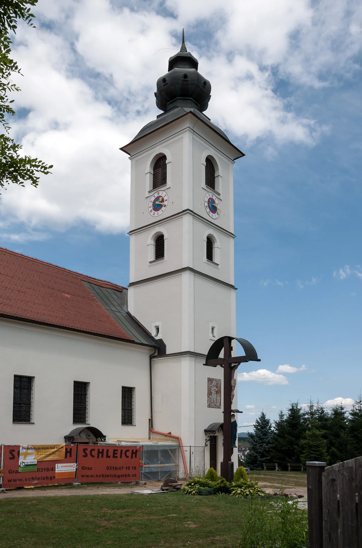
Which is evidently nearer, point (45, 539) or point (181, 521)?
point (45, 539)

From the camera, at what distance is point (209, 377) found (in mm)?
26656

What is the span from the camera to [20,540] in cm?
864

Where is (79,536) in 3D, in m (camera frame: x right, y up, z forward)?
(-1.76, -4.53, 9.09)

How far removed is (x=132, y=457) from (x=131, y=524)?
951cm

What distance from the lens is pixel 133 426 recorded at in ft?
82.9

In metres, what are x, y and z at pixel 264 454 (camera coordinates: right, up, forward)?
(6.08, -13.14, 38.28)

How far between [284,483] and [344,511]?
19244 millimetres

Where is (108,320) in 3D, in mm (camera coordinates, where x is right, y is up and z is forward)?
(-3667, -2366, 26500)

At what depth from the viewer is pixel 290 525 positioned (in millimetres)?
7133

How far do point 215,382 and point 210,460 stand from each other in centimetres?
377

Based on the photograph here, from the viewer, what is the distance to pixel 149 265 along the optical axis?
2933 centimetres

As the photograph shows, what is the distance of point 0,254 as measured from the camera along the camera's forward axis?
979 inches

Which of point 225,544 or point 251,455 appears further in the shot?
point 251,455

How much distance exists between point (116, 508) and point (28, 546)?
4.17 m

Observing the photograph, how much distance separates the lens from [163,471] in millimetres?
22109

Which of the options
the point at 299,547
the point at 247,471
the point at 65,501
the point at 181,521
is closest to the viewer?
the point at 299,547

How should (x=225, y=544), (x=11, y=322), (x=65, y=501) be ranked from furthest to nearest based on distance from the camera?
(x=11, y=322) > (x=65, y=501) > (x=225, y=544)

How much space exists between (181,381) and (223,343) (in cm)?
741

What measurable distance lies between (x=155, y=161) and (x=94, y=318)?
10.8m

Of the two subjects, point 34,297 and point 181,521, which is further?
point 34,297

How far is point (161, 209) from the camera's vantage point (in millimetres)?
29656

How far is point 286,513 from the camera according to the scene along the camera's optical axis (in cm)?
744
